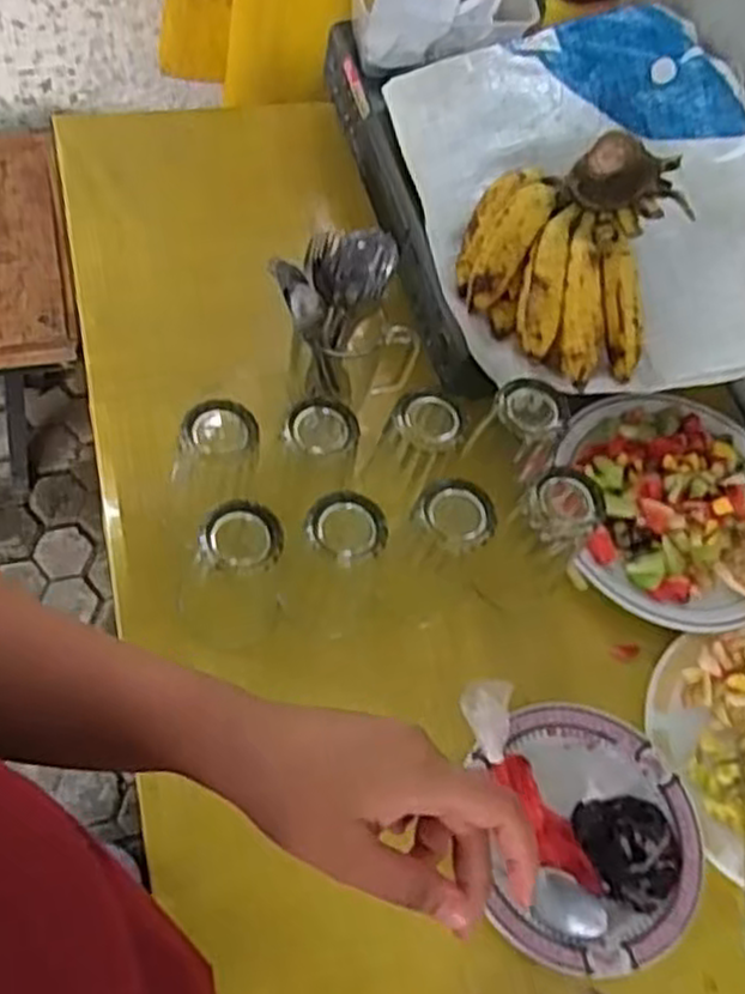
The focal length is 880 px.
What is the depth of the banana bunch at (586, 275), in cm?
70.2
